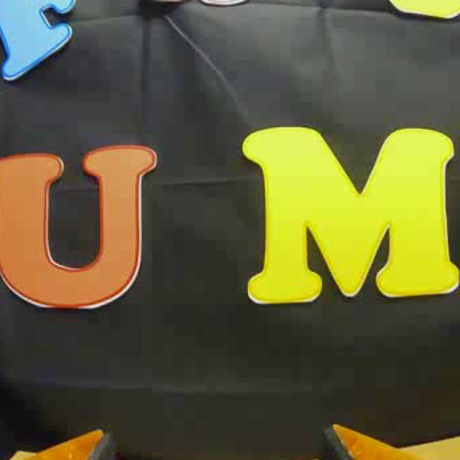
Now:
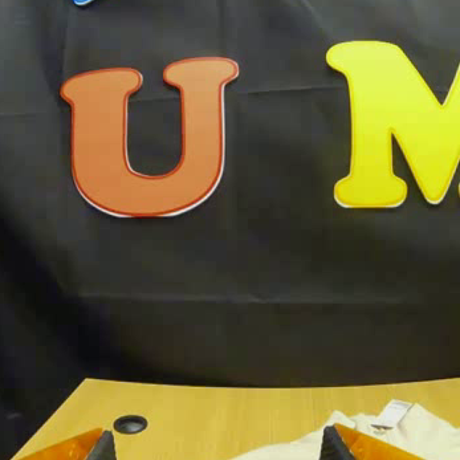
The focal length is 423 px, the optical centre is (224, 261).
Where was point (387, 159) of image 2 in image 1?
[302, 253]
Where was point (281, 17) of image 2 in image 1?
[201, 101]
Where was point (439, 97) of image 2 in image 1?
[358, 185]
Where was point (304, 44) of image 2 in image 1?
[222, 131]
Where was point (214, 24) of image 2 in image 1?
[135, 108]
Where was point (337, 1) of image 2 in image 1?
[259, 82]
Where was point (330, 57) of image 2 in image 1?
[247, 147]
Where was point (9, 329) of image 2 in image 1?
out of view
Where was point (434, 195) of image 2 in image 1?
[350, 288]
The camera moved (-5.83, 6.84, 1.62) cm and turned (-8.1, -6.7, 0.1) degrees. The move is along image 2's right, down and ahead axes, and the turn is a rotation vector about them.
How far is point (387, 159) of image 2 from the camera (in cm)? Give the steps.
Match in image 1: (302, 253)
Lens distortion: too large to triangulate
Depth by eye ≈ 58.8 cm
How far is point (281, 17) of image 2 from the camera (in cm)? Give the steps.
Match in image 1: (201, 101)
Lens distortion: too large to triangulate
Depth by eye ≈ 58.5 cm
